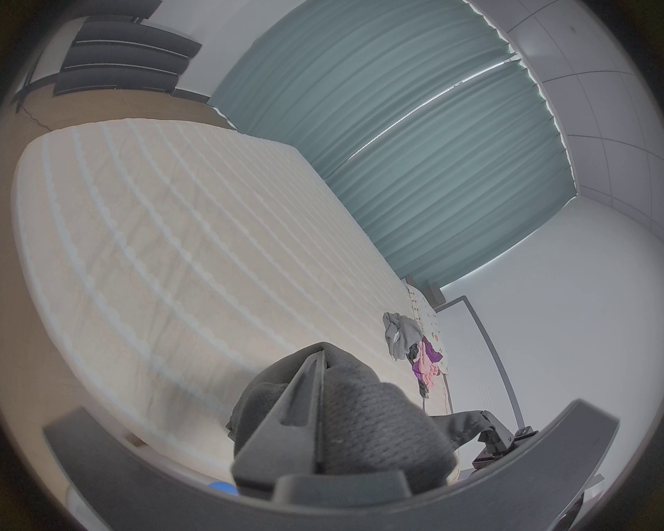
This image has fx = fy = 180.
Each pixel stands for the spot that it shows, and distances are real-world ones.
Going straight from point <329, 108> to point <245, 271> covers 1.7 m.
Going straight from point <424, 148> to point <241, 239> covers 1.6 m.
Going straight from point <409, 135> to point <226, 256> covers 1.7 m.
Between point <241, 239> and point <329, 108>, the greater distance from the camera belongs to point <329, 108>.
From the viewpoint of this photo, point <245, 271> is 0.3 m away.
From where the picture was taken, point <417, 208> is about 1.5 m away.
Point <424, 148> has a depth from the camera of 1.3 m.
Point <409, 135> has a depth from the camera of 1.2 m.
